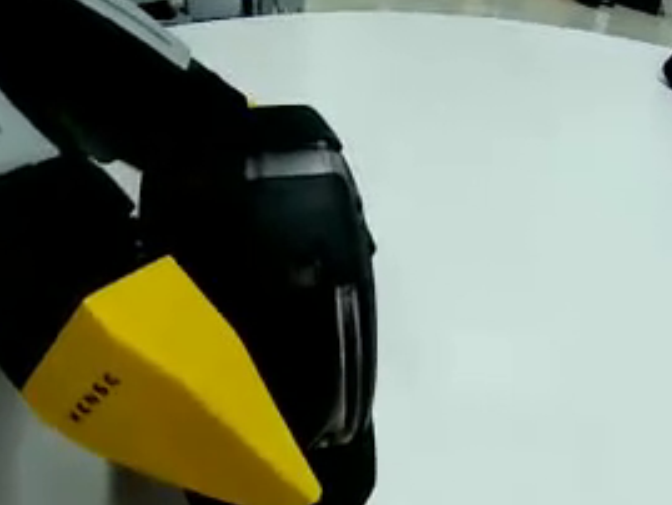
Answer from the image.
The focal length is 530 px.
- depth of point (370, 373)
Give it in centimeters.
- Looks like 9.5 centimeters.
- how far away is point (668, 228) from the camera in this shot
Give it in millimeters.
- The depth is 235 millimeters.
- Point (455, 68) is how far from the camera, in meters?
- Approximately 0.351 meters.
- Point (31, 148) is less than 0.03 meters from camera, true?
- no
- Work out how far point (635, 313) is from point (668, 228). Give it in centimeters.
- Best guess: 7.7 centimeters.
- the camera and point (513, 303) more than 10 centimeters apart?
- yes
